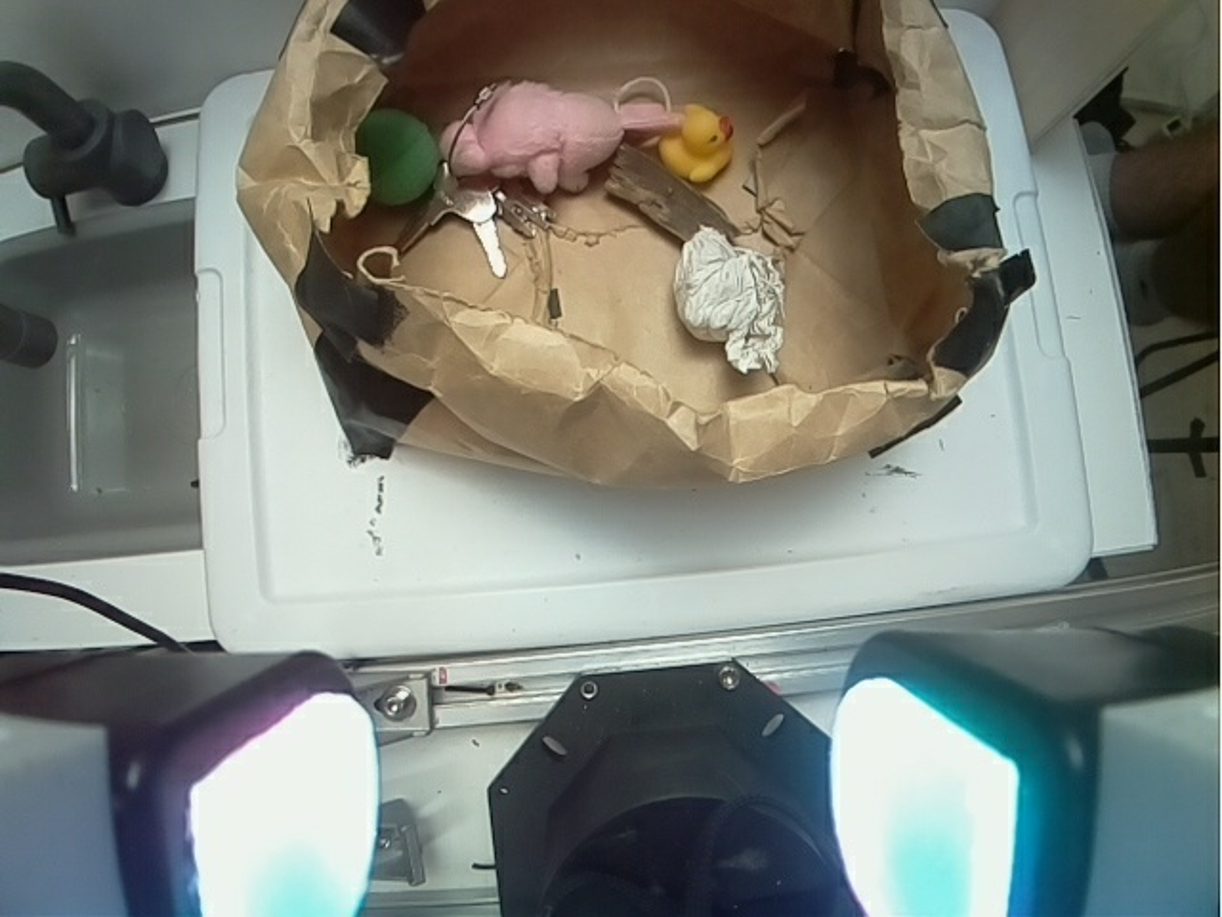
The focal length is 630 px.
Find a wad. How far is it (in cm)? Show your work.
Location: (730, 295)
Endpoints: (729, 243), (729, 363)
Size in pixels = 363 − 243 = 120 px
Real size ≈ 5.2 cm
Depth = focal length × real size ÷ size in pixels = 630 × 5.2 ÷ 120 = 27.3 cm
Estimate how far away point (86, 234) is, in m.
0.317
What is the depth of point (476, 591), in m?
0.281
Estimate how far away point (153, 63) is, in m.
0.294
